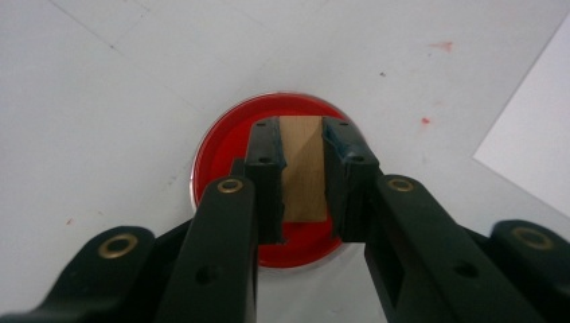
**Question:** From where this photo was taken, how far away is the wooden stamp block located at (x=304, y=168)?
A: 0.229 metres
B: 0.152 metres
C: 0.101 metres
D: 0.067 metres
**Answer:** C

**Question:** Please tell me the depth of the spot at pixel (x=28, y=154) as seen from the camera.
A: 0.290 metres
B: 0.153 metres
**Answer:** B

**Question:** distance camera the spot at pixel (x=42, y=133)
A: 0.155 metres
B: 0.095 metres
C: 0.419 metres
D: 0.255 metres
**Answer:** A

